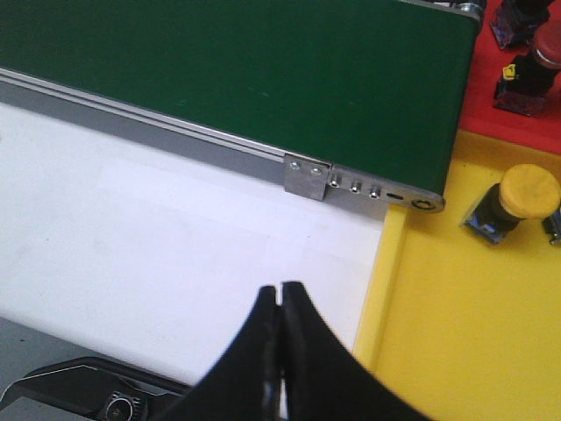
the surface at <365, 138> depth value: 0.304 metres
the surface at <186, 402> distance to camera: 0.066 metres
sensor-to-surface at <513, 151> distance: 0.350 metres
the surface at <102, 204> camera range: 0.364 metres
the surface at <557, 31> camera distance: 0.322 metres
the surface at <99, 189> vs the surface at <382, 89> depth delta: 0.053 metres
